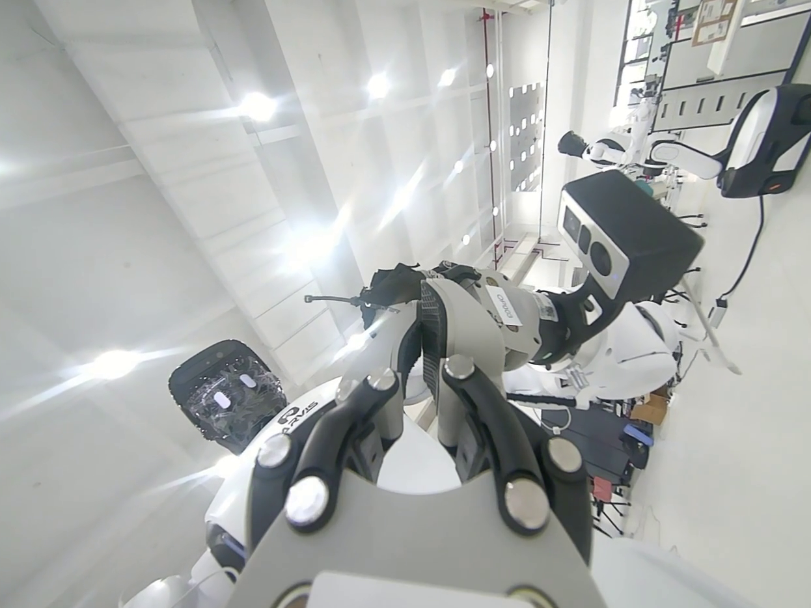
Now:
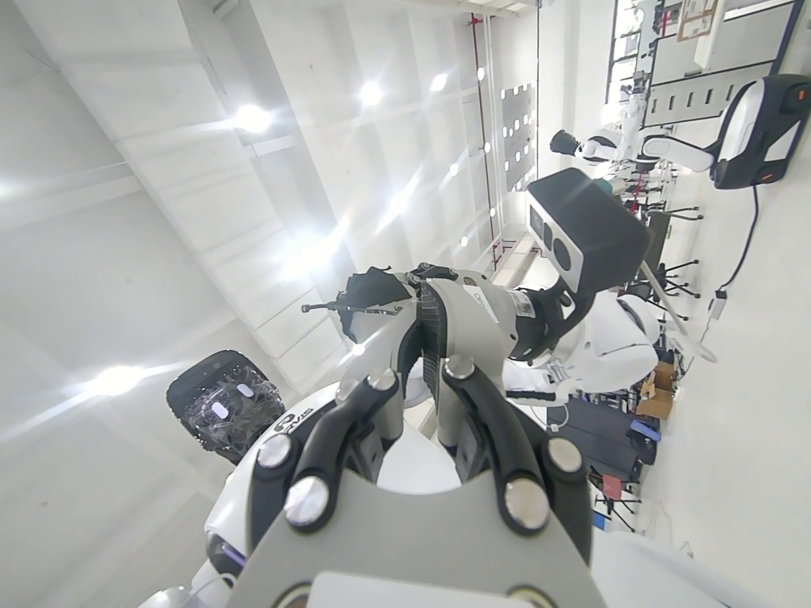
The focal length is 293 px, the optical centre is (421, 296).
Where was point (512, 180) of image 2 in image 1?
[517, 180]
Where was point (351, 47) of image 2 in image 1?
[360, 37]
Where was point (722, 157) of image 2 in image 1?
[730, 165]
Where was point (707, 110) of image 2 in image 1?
[717, 118]
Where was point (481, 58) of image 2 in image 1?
[491, 54]
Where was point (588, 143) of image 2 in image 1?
[596, 145]
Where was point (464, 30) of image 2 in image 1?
[475, 25]
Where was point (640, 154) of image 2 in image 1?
[648, 159]
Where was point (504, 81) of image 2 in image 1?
[513, 79]
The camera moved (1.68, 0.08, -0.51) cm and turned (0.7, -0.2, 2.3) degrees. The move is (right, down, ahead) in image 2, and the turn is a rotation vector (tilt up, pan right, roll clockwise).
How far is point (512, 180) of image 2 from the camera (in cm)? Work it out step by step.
Match in image 1: (517, 180)
Lens distortion: small
Corrected for the turn = (517, 180) rotated by (-0.7, 0.2, -2.3) degrees = (513, 180)
Shift in x = 513 - 512 = 1 px, too small to triangulate
Depth by eye ~ 794.4 cm
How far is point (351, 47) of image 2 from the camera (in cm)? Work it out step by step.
Match in image 1: (360, 37)
Lens distortion: small
Corrected for the turn = (360, 37) rotated by (-0.7, 0.2, -2.3) degrees = (352, 46)
Shift in x = 352 - 351 = 1 px, too small to triangulate
Depth by eye ~ 479.3 cm
